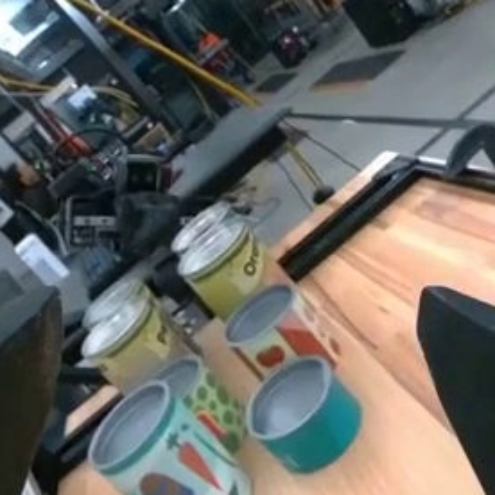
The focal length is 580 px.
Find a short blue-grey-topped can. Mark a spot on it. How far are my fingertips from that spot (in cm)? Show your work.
Where the fingertips would meet: pixel (251, 309), depth ≈ 10.9 cm
Short blue-grey-topped can: pixel (303, 411), depth ≈ 34.9 cm
Forward = object depth − fingertip depth = 34.9 − 10.9 = 24.0 cm
Right of the fingertips ≈ 5.5 cm
Down from the fingertips ≈ 10.3 cm
Distance = √(forward² + right² + down²) = √(24.0² + 5.5² + 10.3²) = 26.7 cm
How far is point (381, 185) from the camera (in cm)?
92.6
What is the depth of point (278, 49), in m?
5.75
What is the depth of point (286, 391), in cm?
37.0
